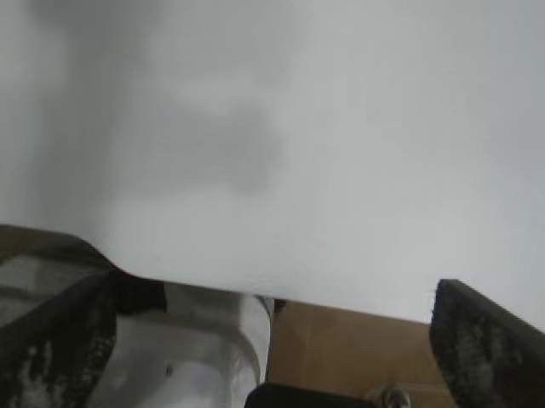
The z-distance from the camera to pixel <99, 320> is 11 cm.
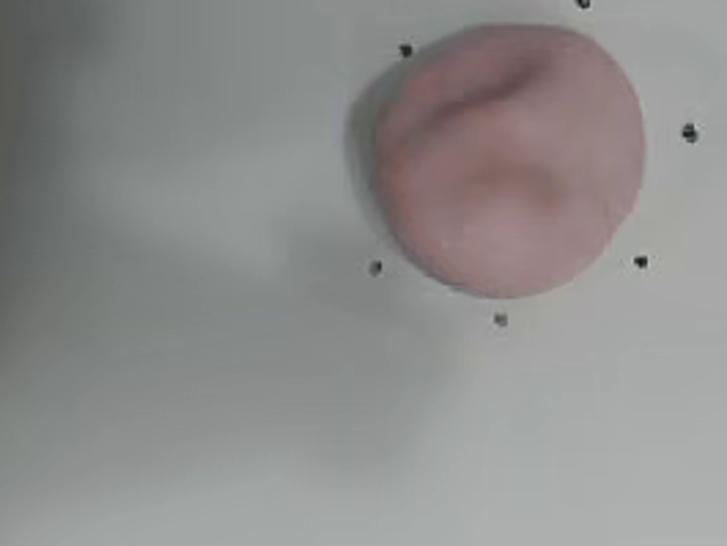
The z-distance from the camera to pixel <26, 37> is 39 cm.
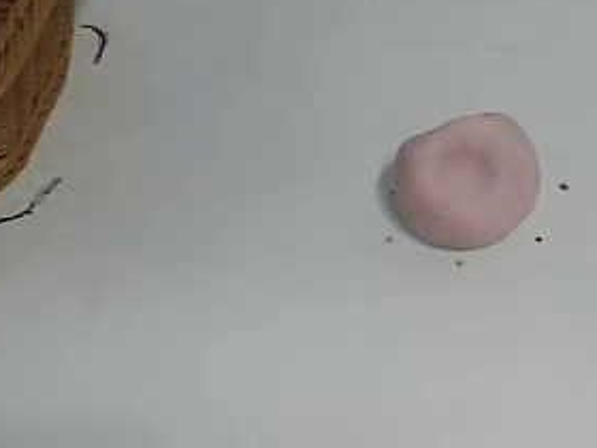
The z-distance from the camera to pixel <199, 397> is 44 cm.
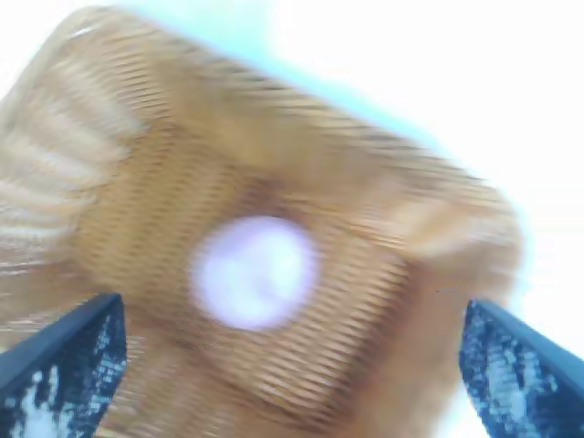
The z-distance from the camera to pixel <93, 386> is 10 cm.
